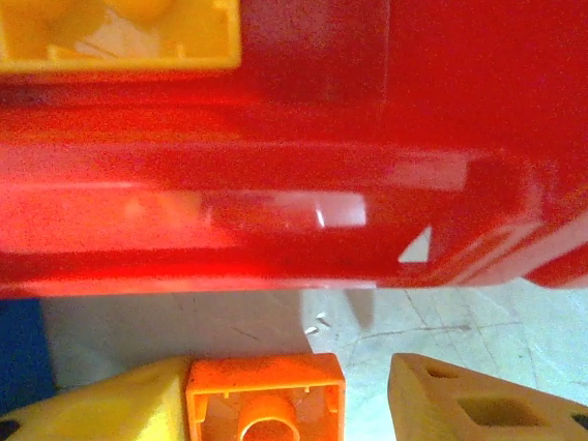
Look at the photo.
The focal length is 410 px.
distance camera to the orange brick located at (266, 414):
8.1 centimetres
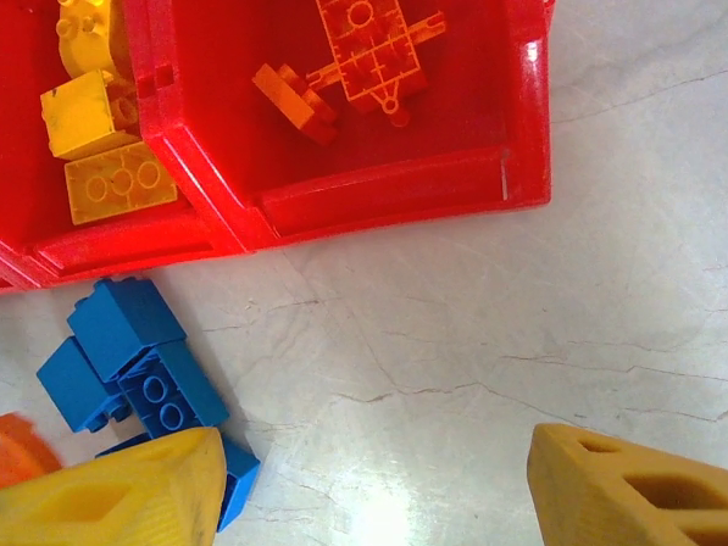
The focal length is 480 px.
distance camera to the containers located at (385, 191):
16.8 centimetres
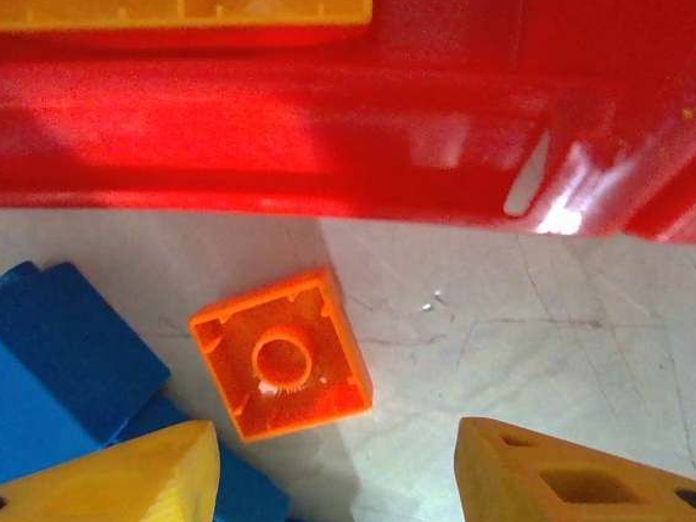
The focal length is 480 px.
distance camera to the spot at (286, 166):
6.7 centimetres
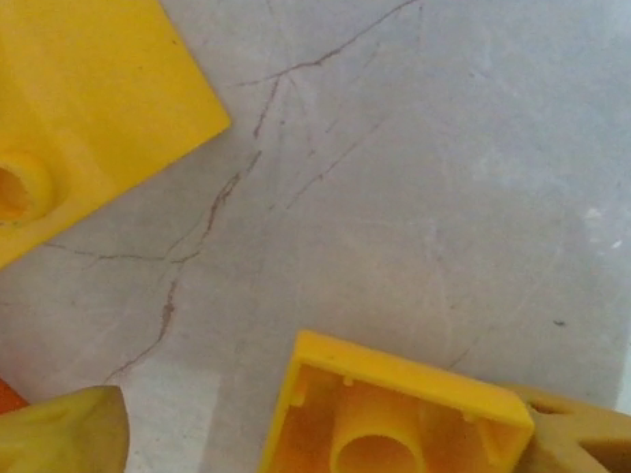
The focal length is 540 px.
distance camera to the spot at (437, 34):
7.5 centimetres
